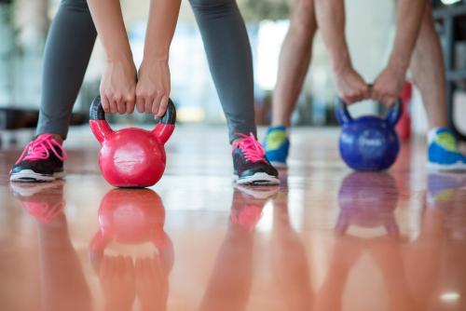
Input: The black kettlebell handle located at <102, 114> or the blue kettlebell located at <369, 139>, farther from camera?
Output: the blue kettlebell
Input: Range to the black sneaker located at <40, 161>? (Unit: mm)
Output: roughly 2075 mm
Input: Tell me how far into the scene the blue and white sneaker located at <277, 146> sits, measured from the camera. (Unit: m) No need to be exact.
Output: roughly 2.60 m
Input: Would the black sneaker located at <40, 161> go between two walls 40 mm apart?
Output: nope
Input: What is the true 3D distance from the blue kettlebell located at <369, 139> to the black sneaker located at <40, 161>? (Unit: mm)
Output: roughly 904 mm
